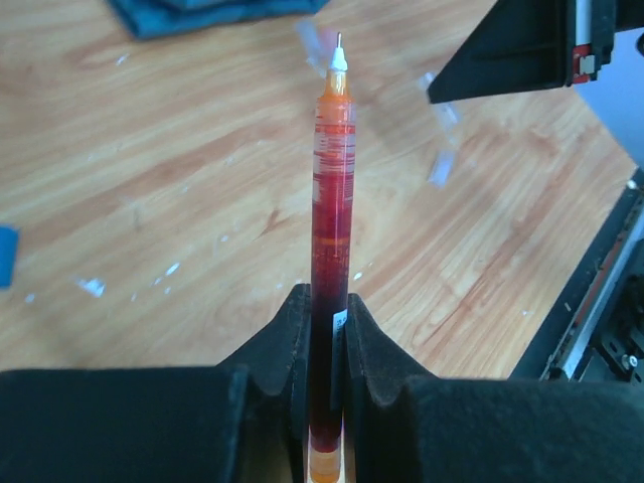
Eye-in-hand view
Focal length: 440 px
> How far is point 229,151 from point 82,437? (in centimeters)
28.6 centimeters
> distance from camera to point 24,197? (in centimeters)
23.6 centimeters
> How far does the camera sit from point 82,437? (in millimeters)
32 millimeters
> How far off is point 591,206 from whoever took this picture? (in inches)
19.1 inches
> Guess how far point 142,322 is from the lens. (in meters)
0.237 meters
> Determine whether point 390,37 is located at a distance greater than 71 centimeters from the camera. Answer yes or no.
no
